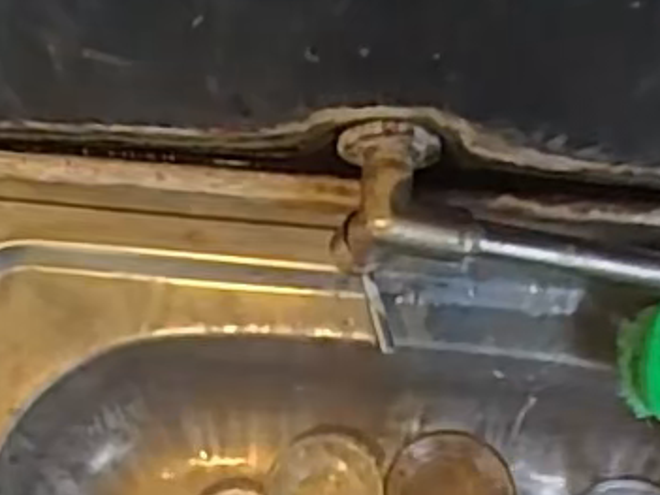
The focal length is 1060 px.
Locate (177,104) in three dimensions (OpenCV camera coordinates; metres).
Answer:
(-0.069, -0.064, 0.484)

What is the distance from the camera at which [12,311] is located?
576mm

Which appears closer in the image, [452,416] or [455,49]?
[455,49]

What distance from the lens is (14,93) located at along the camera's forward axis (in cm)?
48.2

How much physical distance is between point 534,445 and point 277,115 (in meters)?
0.306

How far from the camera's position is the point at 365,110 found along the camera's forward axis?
0.477m

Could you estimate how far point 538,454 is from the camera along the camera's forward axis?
67.7 cm

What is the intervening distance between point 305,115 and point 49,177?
13.9 cm

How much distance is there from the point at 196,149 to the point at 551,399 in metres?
0.293

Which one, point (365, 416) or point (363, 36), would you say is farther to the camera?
point (365, 416)

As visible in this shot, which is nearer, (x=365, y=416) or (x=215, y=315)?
(x=215, y=315)

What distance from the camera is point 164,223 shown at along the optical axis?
0.575 metres

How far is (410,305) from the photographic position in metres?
0.580

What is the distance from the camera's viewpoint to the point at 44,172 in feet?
1.721

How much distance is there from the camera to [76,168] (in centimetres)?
52.3

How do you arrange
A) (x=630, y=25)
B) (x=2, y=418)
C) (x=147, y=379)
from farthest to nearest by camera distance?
1. (x=147, y=379)
2. (x=2, y=418)
3. (x=630, y=25)

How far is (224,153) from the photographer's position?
519mm

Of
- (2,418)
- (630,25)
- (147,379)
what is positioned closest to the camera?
(630,25)

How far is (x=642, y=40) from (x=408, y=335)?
22.3 cm

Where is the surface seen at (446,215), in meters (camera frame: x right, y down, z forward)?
(0.052, -0.014, 0.489)

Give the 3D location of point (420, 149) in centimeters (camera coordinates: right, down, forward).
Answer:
(4.1, -4.4, 49.3)

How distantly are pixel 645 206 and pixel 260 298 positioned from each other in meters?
0.202
